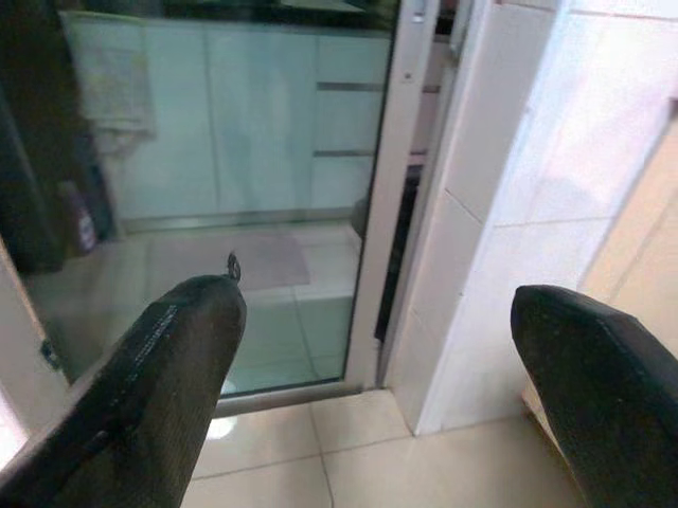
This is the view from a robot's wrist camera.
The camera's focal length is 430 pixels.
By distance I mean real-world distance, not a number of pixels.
Operator: How far is the point at (524, 23) to the point at (498, 272)? Roughly is fine.
Robot: roughly 14 inches
Operator: Tell me the distance from the viewpoint to the point at (498, 272). Roughly is fine.
Robot: roughly 28 inches
Operator: Looking at this photo, what's the depth of the point at (452, 252)? Roughly is fine.
Robot: roughly 31 inches
Operator: Camera distance of the point at (524, 23)? Roughly is fine.
Robot: roughly 22 inches
Operator: From the camera, how far is the point at (167, 337)? Roughly is fine.
Robot: roughly 3 inches
Operator: Where along the depth axis is the point at (165, 334), counting from the camera? Roughly is fine.
Robot: roughly 3 inches
Operator: The point at (455, 34) — depth? Roughly is fine.
Robot: roughly 24 inches
Operator: The point at (405, 339) is how far from the camera? Roughly is fine.
Robot: roughly 38 inches
